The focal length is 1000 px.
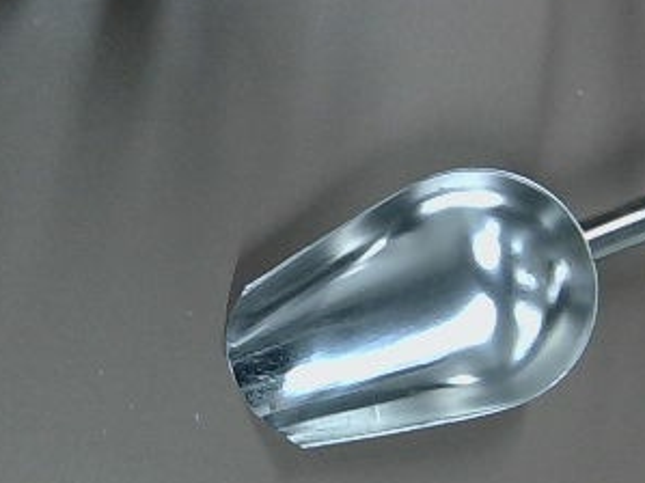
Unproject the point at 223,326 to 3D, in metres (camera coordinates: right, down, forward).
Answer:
(-0.041, 0.035, 0.412)

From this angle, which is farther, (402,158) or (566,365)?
(402,158)

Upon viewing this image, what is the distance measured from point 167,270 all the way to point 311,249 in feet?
0.198

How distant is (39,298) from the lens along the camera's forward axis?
393 millimetres

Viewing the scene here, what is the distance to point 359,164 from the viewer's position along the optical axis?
0.434 m

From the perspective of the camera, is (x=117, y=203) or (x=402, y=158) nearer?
(x=117, y=203)

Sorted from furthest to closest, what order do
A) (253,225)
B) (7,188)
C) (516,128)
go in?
1. (516,128)
2. (253,225)
3. (7,188)

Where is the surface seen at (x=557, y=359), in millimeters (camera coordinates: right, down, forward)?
(93, 47, 409)

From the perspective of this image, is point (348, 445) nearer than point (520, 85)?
Yes

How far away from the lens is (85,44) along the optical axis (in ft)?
1.333

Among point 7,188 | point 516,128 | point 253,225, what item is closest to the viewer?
point 7,188

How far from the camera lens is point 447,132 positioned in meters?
0.446

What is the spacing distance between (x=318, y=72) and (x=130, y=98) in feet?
0.269

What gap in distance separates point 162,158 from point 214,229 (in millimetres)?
37

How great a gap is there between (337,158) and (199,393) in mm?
116

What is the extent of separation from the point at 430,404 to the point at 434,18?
0.169m

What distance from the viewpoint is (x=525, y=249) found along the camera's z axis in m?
0.415

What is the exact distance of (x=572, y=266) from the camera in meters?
0.410

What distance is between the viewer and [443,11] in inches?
17.72

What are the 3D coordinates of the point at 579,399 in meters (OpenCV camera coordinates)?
(0.112, 0.070, 0.451)

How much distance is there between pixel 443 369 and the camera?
0.413m

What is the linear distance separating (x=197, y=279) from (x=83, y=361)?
0.188 feet

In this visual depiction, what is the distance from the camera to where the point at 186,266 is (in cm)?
41.0
